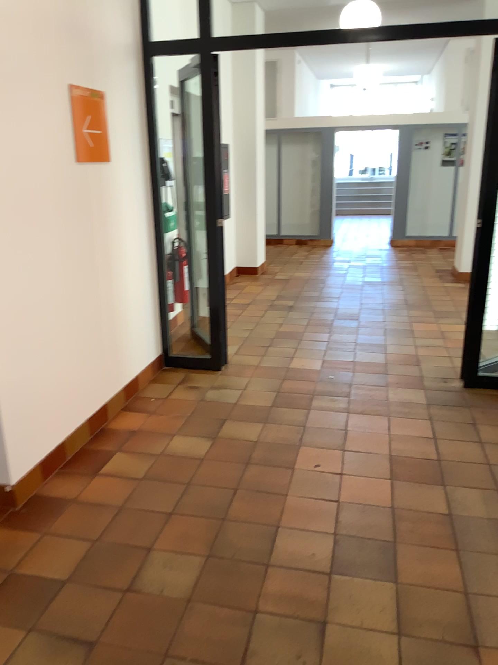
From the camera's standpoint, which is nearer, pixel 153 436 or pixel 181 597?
pixel 181 597

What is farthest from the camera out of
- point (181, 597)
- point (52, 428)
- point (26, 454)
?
point (52, 428)

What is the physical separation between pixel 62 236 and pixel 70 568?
1.67 metres

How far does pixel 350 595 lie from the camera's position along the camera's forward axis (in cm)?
207

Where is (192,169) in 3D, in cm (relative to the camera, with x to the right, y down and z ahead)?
(-49, -135, 477)

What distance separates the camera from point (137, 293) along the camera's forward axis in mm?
4062

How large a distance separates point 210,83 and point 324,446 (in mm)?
2587

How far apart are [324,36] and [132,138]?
56.1 inches

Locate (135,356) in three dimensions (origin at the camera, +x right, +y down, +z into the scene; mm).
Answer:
(-841, 228, 4094)

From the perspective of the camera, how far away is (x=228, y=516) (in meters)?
2.55

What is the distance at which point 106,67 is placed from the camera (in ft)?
11.1

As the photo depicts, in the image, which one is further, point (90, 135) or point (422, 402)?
point (422, 402)

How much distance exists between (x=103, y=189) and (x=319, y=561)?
2.47 m

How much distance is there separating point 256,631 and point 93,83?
2.96m

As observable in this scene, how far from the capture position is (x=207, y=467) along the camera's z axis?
9.75 ft

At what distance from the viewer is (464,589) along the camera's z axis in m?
2.08

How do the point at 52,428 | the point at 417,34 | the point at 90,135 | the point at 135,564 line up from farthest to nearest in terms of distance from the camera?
the point at 417,34 → the point at 90,135 → the point at 52,428 → the point at 135,564

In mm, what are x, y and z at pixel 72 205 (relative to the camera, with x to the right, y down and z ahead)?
(-977, -667, 3066)

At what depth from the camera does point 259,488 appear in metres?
2.77

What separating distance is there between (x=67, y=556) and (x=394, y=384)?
2.58 m

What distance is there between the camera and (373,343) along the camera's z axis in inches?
193

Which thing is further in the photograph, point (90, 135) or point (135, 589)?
point (90, 135)

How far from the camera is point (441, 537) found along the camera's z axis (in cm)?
237
